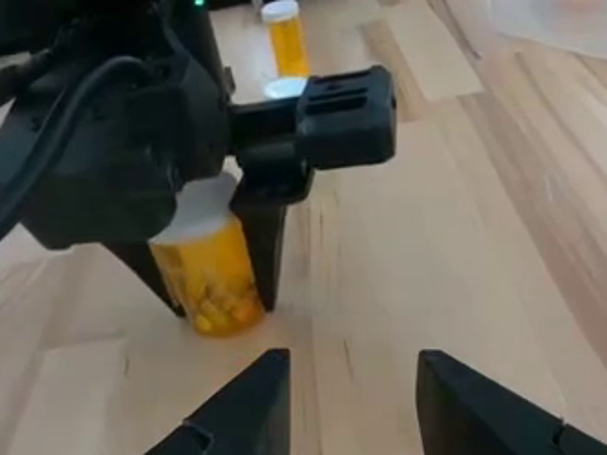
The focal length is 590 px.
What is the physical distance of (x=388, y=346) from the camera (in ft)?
0.824

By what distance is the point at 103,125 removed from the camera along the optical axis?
0.174 m

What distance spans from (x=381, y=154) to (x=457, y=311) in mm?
90

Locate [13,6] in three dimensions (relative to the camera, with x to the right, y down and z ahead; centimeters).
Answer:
(-6.6, -5.0, 13.8)

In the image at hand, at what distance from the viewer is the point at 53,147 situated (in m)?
0.165

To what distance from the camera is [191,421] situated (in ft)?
0.241

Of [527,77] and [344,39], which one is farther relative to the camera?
[344,39]

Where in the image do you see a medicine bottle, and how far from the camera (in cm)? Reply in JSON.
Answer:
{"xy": [211, 275], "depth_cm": 24.7}

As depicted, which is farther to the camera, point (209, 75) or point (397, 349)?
point (397, 349)

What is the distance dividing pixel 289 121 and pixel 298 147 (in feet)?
0.081

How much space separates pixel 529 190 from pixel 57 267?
0.876 feet

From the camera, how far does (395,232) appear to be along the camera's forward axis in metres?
0.310

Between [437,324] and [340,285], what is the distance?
0.172 ft

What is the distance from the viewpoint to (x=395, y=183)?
1.138ft

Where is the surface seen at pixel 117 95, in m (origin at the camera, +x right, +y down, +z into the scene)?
(-0.055, -0.039, 0.179)

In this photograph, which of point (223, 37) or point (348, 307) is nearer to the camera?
point (348, 307)

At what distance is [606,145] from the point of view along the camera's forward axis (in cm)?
33.8

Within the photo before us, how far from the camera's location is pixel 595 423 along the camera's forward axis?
0.205m
